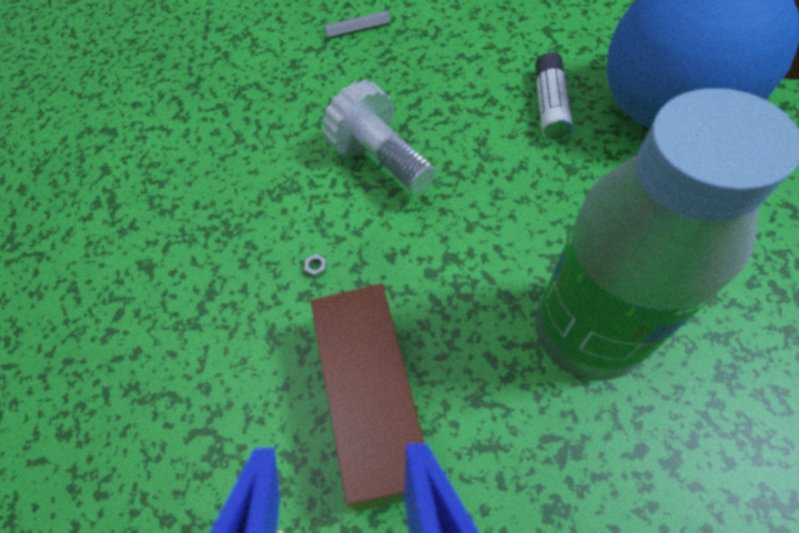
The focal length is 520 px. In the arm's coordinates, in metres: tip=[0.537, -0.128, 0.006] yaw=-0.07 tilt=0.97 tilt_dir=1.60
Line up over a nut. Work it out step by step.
Nut: pixel (314, 261)
Where the gripper would land if lowered straight down: (377, 507)
Gap right in the picture ≈ -0.025 m
Gap up in the picture ≈ 0.111 m
Picture right, in the arm's axes = (cos(yaw), sin(yaw)) = (cos(-0.07), sin(-0.07)) = (0.998, -0.070)
Picture up, in the arm's axes = (-sin(yaw), cos(yaw)) = (0.070, 0.998)
Move = gap right × picture right + gap up × picture up = -0.025 × (0.998, -0.070) + 0.111 × (0.070, 0.998) = (-0.017, 0.113) m
Target = tip + move = (0.537, -0.128) + (-0.017, 0.113) = (0.520, -0.015) m
Length of the move = √((-0.017)² + 0.113²) = 0.114 m
Lined up before moving (within 0.02 m)? 0.114 ≥ 0.02, so no
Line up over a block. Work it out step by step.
Block: pixel (366, 394)
Where the gripper would land if lowered straight down: (377, 507)
Gap right in the picture ≈ 0.000 m
Gap up in the picture ≈ 0.036 m
Picture right, in the arm's axes = (cos(yaw), sin(yaw)) = (cos(-0.07), sin(-0.07)) = (0.998, -0.070)
Picture up, in the arm's axes = (-sin(yaw), cos(yaw)) = (0.070, 0.998)
Move = gap right × picture right + gap up × picture up = 0.000 × (0.998, -0.070) + 0.036 × (0.070, 0.998) = (0.003, 0.036) m
Target = tip + move = (0.537, -0.128) + (0.003, 0.036) = (0.540, -0.092) m
Length of the move = √(0.003² + 0.036²) = 0.036 m
Lined up before moving (within 0.02 m)? 0.036 ≥ 0.02, so no
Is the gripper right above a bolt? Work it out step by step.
Bolt: pixel (366, 127)
Where the gripper would land if lowered straight down: (377, 507)
Gap right in the picture ≈ 0.007 m (as if seen from straight overhead; perspective puts the point's pixel left of the landing spot)
Gap up in the picture ≈ 0.171 m
Picture right, in the arm's axes = (cos(yaw), sin(yaw)) = (cos(-0.07), sin(-0.07)) = (0.998, -0.070)
Picture up, in the arm's axes = (-sin(yaw), cos(yaw)) = (0.070, 0.998)
Move = gap right × picture right + gap up × picture up = 0.007 × (0.998, -0.070) + 0.171 × (0.070, 0.998) = (0.019, 0.170) m
Target = tip + move = (0.537, -0.128) + (0.019, 0.170) = (0.556, 0.042) m
Length of the move = √(0.019² + 0.170²) = 0.171 m
Lined up (within 0.02 m)? 0.171 ≥ 0.02, so no
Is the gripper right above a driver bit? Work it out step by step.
Driver bit: pixel (357, 24)
Where the gripper would land if lowered straight down: (377, 507)
Gap right in the picture ≈ 0.004 m
Gap up in the picture ≈ 0.277 m
Picture right, in the arm's axes = (cos(yaw), sin(yaw)) = (cos(-0.07), sin(-0.07)) = (0.998, -0.070)
Picture up, in the arm's axes = (-sin(yaw), cos(yaw)) = (0.070, 0.998)
Move = gap right × picture right + gap up × picture up = 0.004 × (0.998, -0.070) + 0.277 × (0.070, 0.998) = (0.023, 0.276) m
Target = tip + move = (0.537, -0.128) + (0.023, 0.276) = (0.560, 0.148) m
Length of the move = √(0.023² + 0.276²) = 0.277 m
Lined up (within 0.02 m)? 0.277 ≥ 0.02, so no
